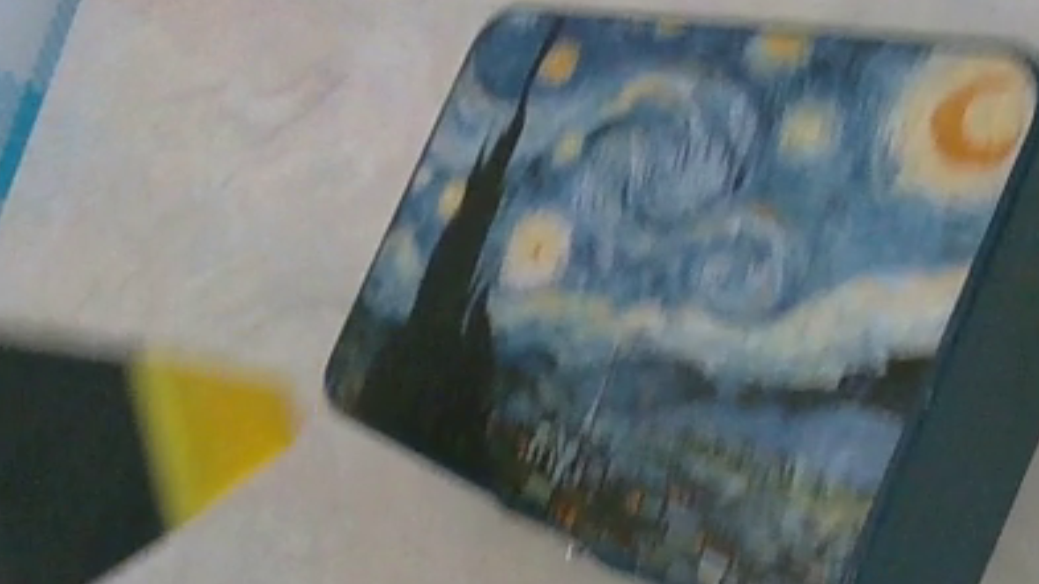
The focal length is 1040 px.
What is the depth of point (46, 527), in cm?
18.5
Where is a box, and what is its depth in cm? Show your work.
Location: (731, 297)
Endpoints: (613, 563), (846, 33)
Span in pixels = √((846 − 613)² + (563 − 33)²) = 579 px
True span ≈ 12.7 cm
Depth = focal length × true span ÷ span in pixels = 1040 × 12.7 ÷ 579 = 22.8 cm
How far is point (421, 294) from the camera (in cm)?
28.5
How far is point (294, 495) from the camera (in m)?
0.410
